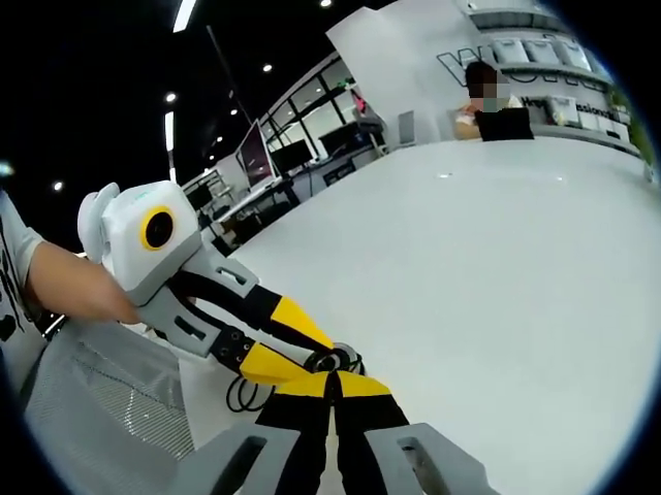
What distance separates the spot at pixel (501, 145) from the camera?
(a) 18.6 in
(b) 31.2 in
(a)

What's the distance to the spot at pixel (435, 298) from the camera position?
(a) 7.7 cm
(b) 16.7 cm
(b)

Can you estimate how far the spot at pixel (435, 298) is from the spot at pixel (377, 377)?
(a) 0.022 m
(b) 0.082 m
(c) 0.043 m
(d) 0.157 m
(b)

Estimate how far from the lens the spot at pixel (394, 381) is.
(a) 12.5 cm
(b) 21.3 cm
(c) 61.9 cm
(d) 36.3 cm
(a)

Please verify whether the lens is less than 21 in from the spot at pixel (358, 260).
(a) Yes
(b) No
(a)

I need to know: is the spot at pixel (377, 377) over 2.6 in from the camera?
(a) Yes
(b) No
(a)

